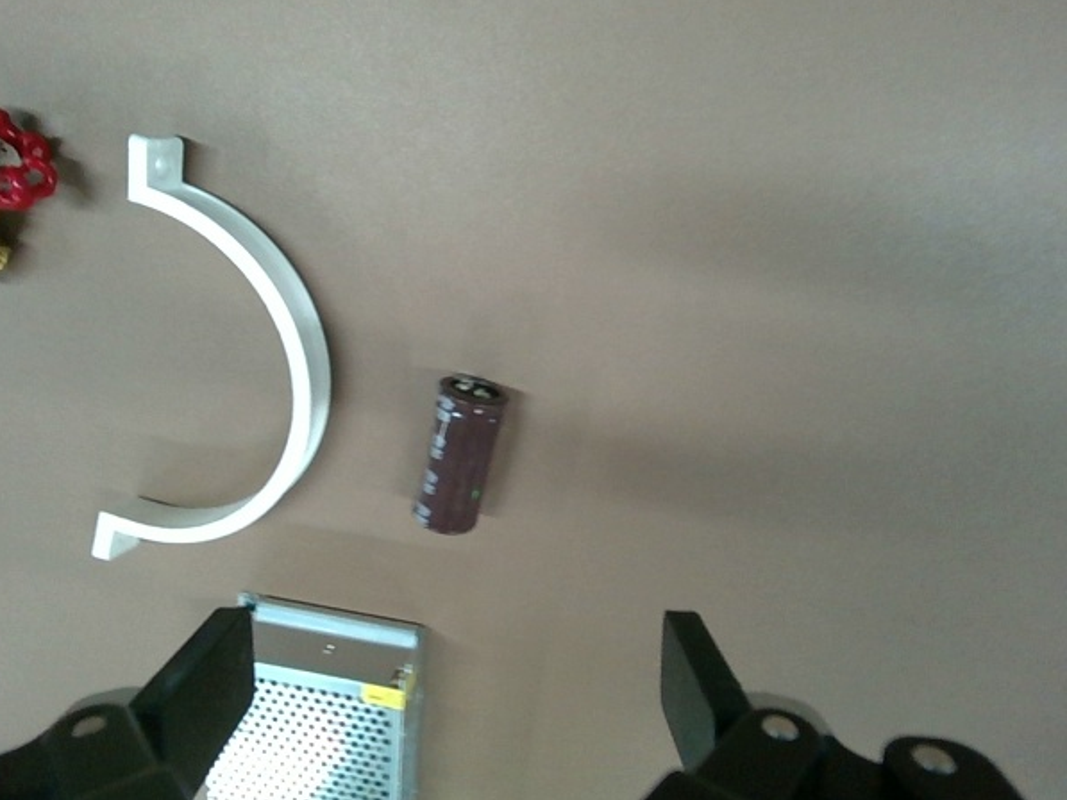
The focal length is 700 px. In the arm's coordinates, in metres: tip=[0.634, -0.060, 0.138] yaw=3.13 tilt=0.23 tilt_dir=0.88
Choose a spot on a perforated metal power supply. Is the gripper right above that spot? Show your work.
Perforated metal power supply: pixel (319, 720)
Going straight down, the gripper lands at: (525, 440)
Gap right in the picture ≈ -0.095 m
Gap up in the picture ≈ -0.129 m
Picture right, in the arm's axes = (cos(yaw), sin(yaw)) = (cos(3.13), sin(3.13)) = (-1.000, 0.012)
Picture up, in the arm's axes = (-sin(yaw), cos(yaw)) = (-0.012, -1.000)
Move = gap right × picture right + gap up × picture up = -0.095 × (-1.000, 0.012) + (-0.129) × (-0.012, -1.000) = (0.097, 0.128) m
Target = tip + move = (0.634, -0.060) + (0.097, 0.128) = (0.731, 0.068) m
Distance to move = √(0.097² + 0.128²) = 0.161 m
Lined up (within 0.02 m)? 0.161 ≥ 0.02, so no
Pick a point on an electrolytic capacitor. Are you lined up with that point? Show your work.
Electrolytic capacitor: pixel (460, 454)
Going straight down, the gripper lands at: (525, 440)
Gap right in the picture ≈ -0.023 m
Gap up in the picture ≈ 0.003 m
Picture right, in the arm's axes = (cos(yaw), sin(yaw)) = (cos(3.13), sin(3.13)) = (-1.000, 0.012)
Picture up, in the arm's axes = (-sin(yaw), cos(yaw)) = (-0.012, -1.000)
Move = gap right × picture right + gap up × picture up = -0.023 × (-1.000, 0.012) + 0.003 × (-0.012, -1.000) = (0.023, -0.003) m
Target = tip + move = (0.634, -0.060) + (0.023, -0.003) = (0.657, -0.063) m
Distance to move = √(0.023² + (-0.003)²) = 0.023 m
Lined up (within 0.02 m)? 0.023 ≥ 0.02, so no
